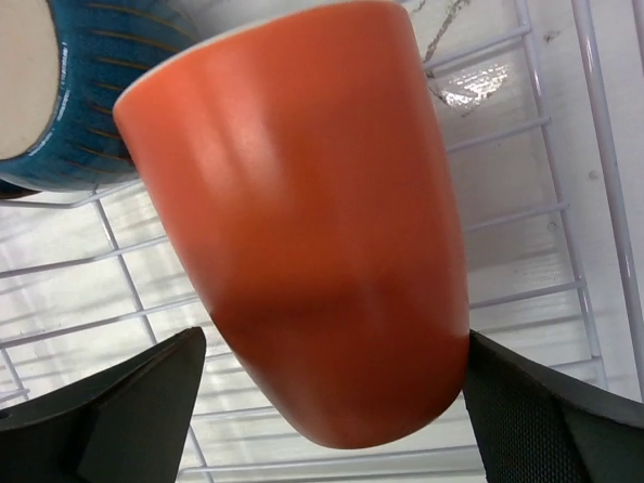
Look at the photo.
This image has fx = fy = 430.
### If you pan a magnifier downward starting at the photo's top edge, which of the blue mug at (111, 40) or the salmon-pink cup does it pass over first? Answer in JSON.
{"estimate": "the blue mug"}

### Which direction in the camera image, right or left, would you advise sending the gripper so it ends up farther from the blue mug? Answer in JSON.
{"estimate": "right"}

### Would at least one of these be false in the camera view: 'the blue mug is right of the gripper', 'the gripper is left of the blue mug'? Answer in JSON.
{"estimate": "yes"}

